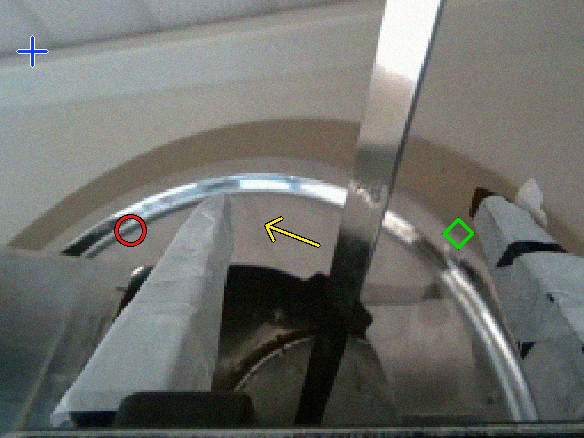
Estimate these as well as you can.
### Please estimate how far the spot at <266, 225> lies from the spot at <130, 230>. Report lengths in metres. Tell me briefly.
0.069 m

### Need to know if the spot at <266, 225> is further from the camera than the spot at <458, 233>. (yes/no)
Yes

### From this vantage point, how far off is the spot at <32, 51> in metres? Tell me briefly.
Somewhere near 0.287 m.

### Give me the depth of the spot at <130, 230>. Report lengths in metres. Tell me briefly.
Depth: 0.200 m.

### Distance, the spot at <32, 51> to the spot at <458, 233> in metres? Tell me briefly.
Close to 0.307 m.

